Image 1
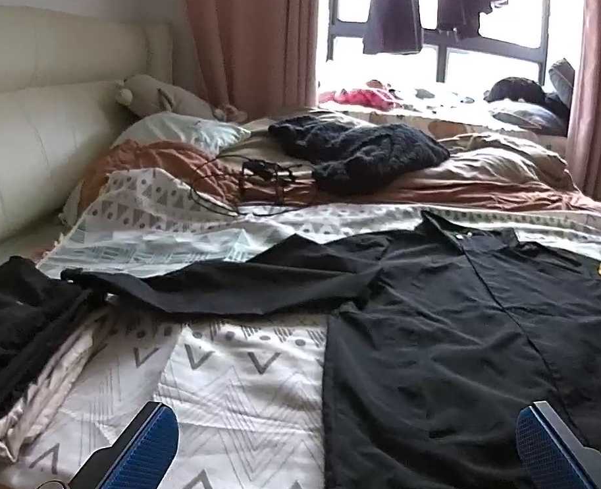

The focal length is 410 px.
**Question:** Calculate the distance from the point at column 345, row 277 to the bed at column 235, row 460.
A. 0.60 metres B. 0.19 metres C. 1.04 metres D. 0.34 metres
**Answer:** D

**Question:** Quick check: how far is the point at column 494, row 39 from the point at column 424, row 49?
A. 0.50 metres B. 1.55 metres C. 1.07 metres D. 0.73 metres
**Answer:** A

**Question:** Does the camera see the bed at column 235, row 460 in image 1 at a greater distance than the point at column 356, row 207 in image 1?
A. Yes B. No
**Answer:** B

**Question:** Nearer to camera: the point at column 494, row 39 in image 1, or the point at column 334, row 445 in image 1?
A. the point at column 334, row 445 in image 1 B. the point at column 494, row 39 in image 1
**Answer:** A

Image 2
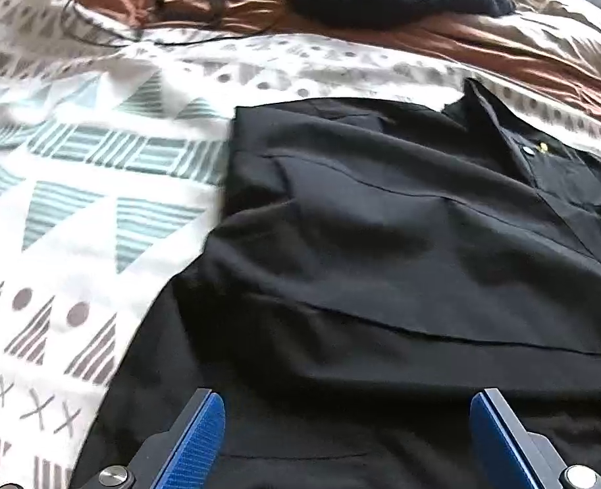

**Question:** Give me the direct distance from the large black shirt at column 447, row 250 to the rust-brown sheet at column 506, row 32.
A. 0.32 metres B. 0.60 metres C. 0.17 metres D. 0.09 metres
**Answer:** B

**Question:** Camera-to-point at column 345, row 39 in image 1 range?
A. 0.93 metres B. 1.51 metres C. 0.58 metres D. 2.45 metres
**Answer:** D

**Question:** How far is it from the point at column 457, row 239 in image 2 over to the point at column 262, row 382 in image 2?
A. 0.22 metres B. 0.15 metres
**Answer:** B

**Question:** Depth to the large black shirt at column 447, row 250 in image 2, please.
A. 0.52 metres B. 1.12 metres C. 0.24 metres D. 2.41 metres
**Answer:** C

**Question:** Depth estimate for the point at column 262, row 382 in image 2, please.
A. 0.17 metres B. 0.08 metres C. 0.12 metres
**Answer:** A

